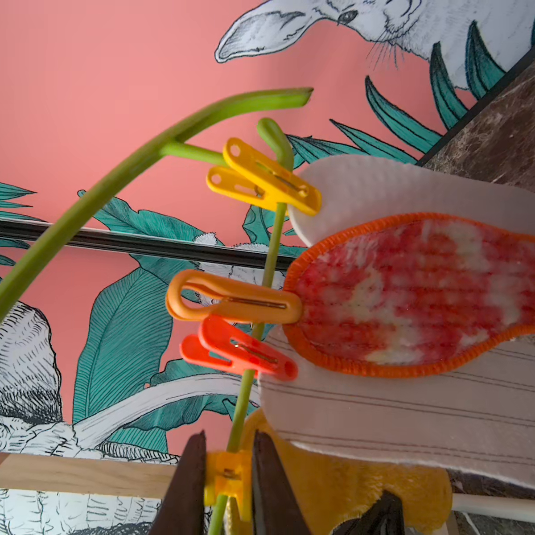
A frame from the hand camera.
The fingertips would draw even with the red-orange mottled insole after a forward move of 7.0 cm.
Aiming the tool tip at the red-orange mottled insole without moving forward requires 10.8 cm right and 1.1 cm up.
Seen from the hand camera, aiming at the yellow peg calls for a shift down.
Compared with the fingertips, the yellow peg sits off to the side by 0.1 cm right.
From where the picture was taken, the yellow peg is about 10.9 cm away.
